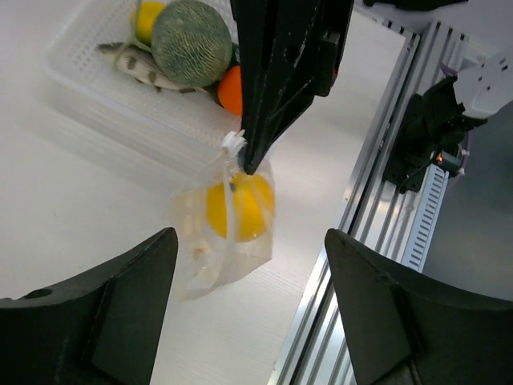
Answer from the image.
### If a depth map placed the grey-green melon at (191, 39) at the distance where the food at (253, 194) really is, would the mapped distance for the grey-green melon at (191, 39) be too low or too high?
Too low.

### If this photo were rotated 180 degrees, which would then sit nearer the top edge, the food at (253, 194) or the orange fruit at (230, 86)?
The food.

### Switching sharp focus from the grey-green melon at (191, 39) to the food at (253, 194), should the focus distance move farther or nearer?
Nearer.

